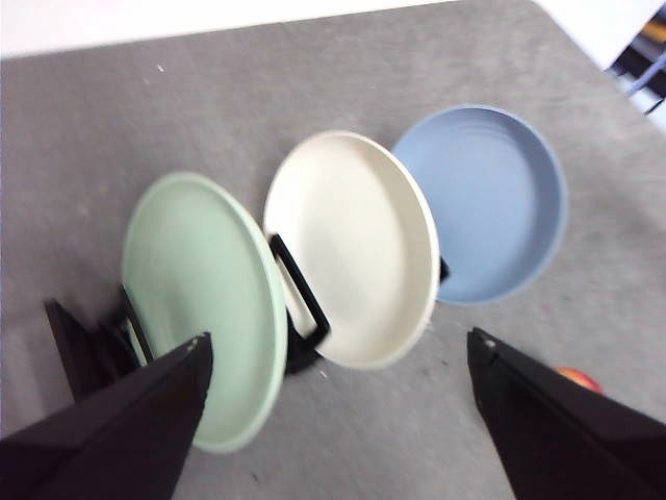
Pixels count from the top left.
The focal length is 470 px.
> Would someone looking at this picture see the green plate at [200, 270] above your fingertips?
Yes.
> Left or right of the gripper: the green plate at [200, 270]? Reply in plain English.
To reach the green plate at [200, 270], the hand has to go left.
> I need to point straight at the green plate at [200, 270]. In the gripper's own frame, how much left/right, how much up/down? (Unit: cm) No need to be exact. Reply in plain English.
In the gripper's own frame, pointing the fingers straight at the green plate at [200, 270] calls for a shift of 11 cm left and 8 cm down.
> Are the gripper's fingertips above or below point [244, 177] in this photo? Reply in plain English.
In the photo, the gripper's fingertips are below point [244, 177].
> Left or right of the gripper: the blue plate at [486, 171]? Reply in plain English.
To reach the blue plate at [486, 171], the hand has to go right.
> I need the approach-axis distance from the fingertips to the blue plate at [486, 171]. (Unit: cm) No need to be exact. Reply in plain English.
The blue plate at [486, 171] lies ahead of the gripper tips, along the gripper axis, by 36 cm.
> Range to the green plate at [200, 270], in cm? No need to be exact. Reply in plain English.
From the lens, the green plate at [200, 270] is about 38 cm away.
